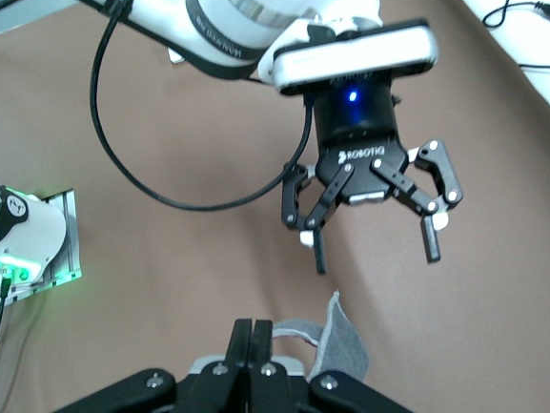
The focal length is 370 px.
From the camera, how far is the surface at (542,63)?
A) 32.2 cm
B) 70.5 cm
B)

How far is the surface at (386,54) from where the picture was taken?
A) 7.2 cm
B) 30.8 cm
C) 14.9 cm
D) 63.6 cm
B)

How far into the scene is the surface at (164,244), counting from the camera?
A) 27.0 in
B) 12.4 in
A)

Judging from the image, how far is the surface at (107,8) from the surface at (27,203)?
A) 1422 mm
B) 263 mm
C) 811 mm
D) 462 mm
D)

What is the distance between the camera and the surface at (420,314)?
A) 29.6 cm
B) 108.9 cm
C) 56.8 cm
C)

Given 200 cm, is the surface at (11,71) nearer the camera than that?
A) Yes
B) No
A)

